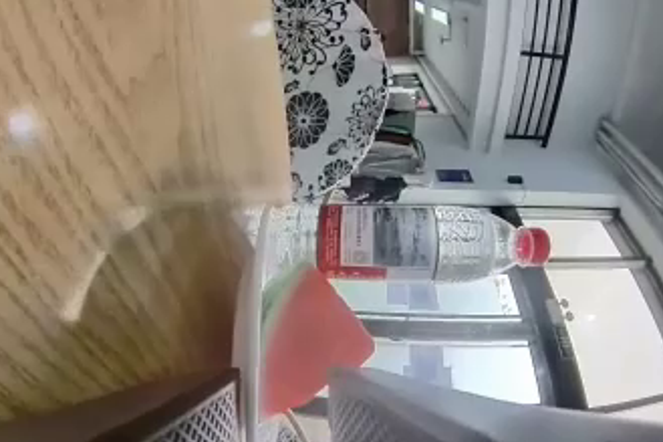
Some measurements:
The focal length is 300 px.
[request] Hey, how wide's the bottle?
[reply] ~5.2 cm
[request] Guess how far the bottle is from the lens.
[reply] ~20.9 cm
